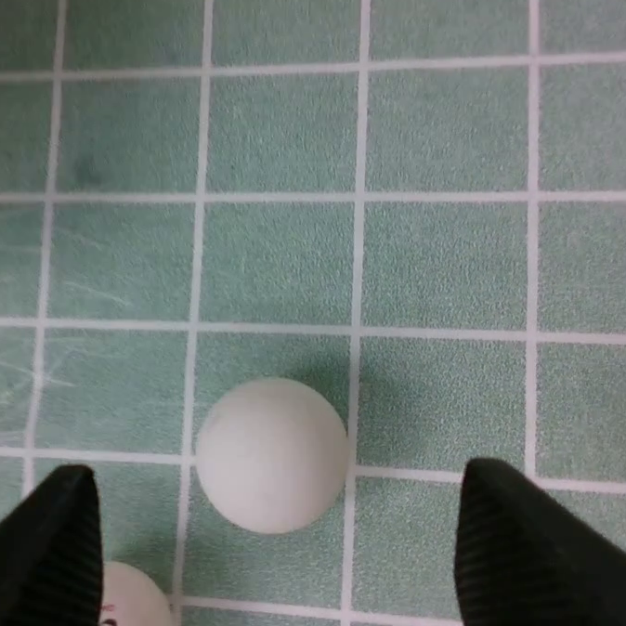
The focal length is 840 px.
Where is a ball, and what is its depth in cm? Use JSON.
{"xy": [272, 441], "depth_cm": 20.6}
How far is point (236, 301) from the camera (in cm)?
24.8
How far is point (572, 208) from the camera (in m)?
0.235
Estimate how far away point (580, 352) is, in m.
0.230
